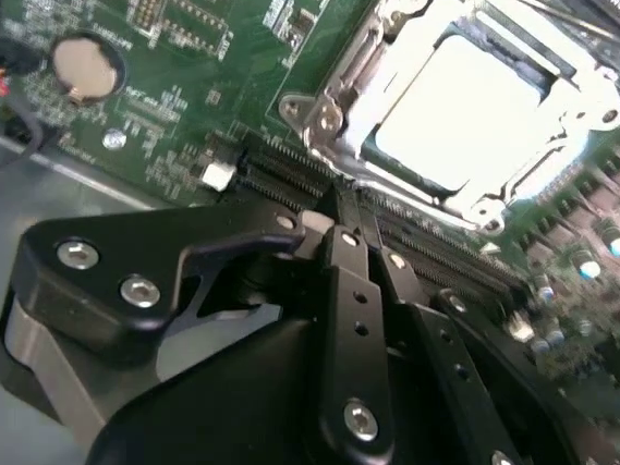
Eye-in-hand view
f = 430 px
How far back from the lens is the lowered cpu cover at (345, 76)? 13.9 cm
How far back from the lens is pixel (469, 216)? 16.8 cm
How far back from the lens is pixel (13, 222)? 15.1 cm
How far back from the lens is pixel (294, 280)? 11.2 cm
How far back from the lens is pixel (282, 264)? 10.8 cm
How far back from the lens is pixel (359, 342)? 7.8 cm
